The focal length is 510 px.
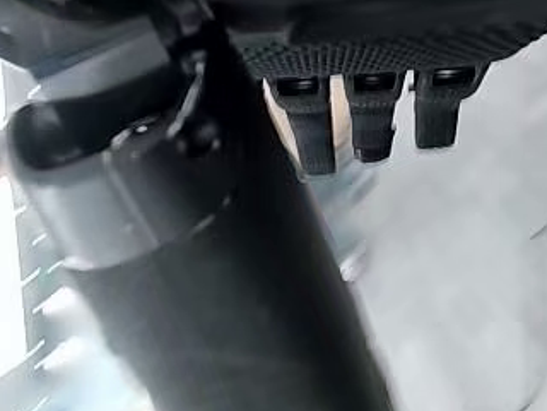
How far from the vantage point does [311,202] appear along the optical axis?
0.073m

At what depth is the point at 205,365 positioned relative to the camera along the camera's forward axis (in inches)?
2.51

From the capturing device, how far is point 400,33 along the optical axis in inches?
2.69

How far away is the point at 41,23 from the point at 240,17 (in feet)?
0.065

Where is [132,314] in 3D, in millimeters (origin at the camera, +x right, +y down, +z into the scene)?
(-16, 13, 62)

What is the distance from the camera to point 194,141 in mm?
55

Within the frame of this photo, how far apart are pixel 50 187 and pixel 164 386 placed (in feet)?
0.096

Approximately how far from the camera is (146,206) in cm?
5.6

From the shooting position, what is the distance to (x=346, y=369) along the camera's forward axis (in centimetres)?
6.8

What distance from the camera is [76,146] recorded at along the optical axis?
2.18 inches

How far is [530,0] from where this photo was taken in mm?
61

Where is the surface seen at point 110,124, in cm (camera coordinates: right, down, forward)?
(-1.7, -0.8, 5.4)

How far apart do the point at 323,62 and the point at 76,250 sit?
0.044 meters

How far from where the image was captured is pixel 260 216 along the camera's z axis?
0.063m

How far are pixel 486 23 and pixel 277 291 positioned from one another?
0.144 ft

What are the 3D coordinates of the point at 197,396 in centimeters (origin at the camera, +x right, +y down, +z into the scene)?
(-1.0, 2.4, 6.6)
